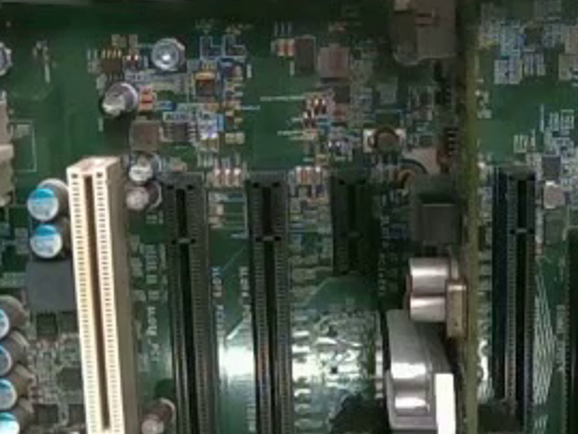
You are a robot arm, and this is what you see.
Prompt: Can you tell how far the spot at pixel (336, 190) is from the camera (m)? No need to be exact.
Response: 0.21 metres

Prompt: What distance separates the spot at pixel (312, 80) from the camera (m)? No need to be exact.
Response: 0.21 metres

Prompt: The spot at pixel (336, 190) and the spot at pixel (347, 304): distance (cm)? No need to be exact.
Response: 3 centimetres

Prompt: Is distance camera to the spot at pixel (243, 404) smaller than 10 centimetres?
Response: No

